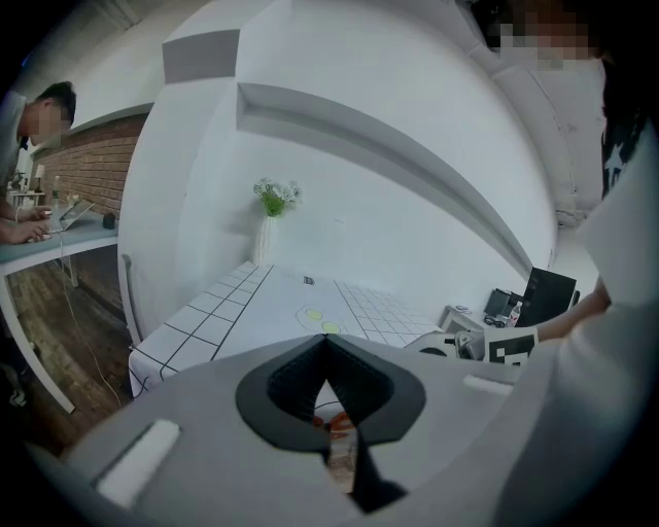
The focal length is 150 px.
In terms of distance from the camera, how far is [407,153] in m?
0.646

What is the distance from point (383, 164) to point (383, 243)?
40.7 centimetres

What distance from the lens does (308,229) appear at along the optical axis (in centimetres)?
70.1

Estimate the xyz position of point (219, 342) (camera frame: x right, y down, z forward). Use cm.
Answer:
(-17.6, 13.1, 20.6)

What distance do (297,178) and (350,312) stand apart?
0.598 metres

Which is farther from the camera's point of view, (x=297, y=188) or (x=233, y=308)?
(x=297, y=188)

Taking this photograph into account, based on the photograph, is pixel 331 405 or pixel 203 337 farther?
pixel 203 337

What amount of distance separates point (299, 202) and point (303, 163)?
18.4 cm

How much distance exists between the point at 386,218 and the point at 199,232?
34.77 inches

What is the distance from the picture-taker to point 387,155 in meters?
0.675

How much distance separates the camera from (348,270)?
0.777 metres

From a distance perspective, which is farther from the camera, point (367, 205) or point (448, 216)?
point (448, 216)

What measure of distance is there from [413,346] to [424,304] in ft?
2.991

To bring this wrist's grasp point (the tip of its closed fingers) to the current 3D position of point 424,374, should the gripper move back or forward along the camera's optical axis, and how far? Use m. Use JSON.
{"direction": "back", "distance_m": 0.061}

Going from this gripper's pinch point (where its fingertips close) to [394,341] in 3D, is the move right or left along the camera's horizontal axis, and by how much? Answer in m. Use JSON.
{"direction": "right", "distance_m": 0.170}

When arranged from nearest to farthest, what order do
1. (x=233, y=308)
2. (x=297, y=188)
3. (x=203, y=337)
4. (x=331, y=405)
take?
(x=331, y=405) → (x=203, y=337) → (x=233, y=308) → (x=297, y=188)

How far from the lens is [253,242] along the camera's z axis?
2.206ft

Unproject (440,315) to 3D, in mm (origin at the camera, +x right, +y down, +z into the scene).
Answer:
(834, 402, 980)

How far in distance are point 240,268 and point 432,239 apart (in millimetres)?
1005

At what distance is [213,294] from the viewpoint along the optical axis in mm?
319

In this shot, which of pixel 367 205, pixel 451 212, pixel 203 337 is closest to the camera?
pixel 203 337

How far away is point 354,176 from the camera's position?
0.677 metres

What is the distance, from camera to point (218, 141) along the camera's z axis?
1.532ft

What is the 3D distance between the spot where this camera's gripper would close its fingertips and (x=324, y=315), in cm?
31.5

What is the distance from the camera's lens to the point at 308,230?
702 millimetres

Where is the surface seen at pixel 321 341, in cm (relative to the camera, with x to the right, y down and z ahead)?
(-0.4, 5.4, 9.9)

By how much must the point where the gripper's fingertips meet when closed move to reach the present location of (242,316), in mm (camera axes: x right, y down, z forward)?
(-187, 62, 182)
